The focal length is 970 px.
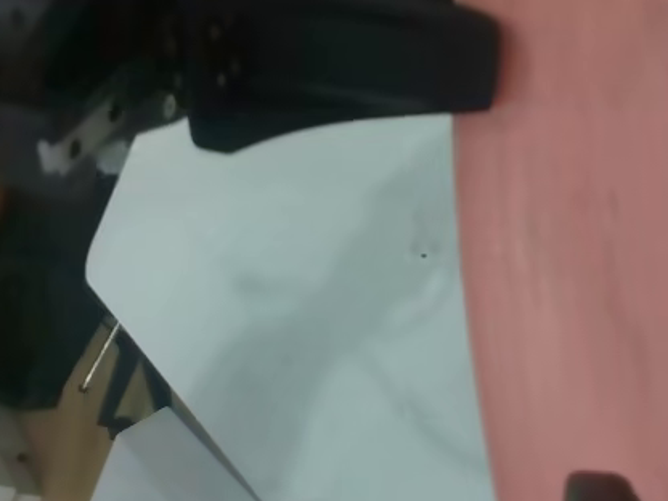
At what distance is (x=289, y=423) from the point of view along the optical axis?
0.532 meters

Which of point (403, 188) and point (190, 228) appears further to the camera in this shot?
point (190, 228)

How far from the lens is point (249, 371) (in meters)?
0.583

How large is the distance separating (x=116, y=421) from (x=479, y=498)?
8.007 ft

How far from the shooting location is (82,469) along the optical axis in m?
2.593

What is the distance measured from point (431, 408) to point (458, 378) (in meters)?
0.021

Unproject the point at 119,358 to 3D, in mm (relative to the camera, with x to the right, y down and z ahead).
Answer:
(-589, 301, 2733)

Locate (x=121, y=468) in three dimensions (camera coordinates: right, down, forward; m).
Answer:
(-0.322, 0.331, 1.499)

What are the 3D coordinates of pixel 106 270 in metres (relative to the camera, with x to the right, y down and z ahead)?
(-0.186, 0.017, 0.817)

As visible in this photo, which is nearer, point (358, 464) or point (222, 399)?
point (358, 464)

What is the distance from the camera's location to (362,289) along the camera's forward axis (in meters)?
0.515

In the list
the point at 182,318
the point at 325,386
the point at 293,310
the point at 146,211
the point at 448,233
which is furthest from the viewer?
the point at 146,211

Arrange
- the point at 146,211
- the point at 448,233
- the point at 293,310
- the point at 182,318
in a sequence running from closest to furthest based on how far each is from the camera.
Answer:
the point at 448,233
the point at 293,310
the point at 182,318
the point at 146,211

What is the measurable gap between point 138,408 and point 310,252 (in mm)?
2184

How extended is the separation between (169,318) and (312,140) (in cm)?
17.8

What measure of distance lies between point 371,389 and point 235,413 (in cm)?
12.9

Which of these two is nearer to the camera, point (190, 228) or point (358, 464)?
point (358, 464)

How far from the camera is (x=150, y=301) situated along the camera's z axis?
73.0 centimetres

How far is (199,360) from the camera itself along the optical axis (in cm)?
63.9

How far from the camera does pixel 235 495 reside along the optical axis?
135.4 centimetres

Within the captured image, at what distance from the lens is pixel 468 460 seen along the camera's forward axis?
1.358 ft

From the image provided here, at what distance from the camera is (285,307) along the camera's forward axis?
0.573 meters
